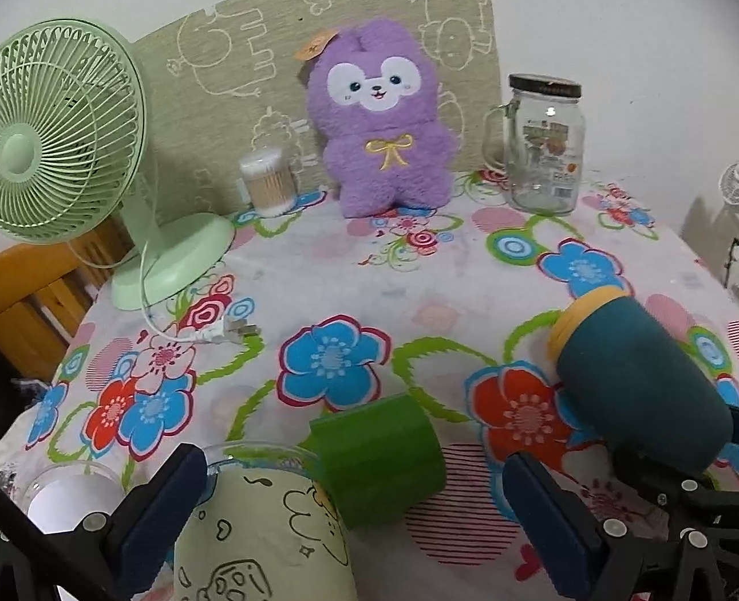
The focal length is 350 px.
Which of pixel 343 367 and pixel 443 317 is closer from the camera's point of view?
pixel 343 367

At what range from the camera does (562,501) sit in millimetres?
73

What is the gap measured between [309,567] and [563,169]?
0.36 m

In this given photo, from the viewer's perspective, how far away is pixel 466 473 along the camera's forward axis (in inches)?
6.14

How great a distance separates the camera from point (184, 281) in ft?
1.08

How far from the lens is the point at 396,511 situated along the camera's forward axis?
0.13 metres

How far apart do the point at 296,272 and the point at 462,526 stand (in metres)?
0.24

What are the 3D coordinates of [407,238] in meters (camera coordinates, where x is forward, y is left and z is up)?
(0.324, -0.036, 0.059)

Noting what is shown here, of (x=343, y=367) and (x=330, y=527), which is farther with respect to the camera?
(x=343, y=367)

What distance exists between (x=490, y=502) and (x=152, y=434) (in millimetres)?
219

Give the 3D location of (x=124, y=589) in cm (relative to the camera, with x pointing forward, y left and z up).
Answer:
(4.0, 5.2, -5.8)

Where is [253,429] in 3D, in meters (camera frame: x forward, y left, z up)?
(0.194, 0.070, -0.077)

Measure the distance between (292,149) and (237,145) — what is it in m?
0.07

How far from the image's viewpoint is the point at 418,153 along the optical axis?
32.2cm

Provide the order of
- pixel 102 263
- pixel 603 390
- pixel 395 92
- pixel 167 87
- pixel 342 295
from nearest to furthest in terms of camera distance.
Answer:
pixel 603 390 → pixel 342 295 → pixel 395 92 → pixel 167 87 → pixel 102 263

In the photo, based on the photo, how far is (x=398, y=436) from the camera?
130mm

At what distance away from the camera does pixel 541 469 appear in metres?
0.09

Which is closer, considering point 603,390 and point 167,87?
point 603,390

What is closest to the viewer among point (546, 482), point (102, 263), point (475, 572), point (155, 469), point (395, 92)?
point (546, 482)

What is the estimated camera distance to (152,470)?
17.7 centimetres

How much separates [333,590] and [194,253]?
1.141ft

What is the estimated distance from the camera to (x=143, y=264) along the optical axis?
32.1 cm

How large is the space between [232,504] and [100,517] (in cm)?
4.7
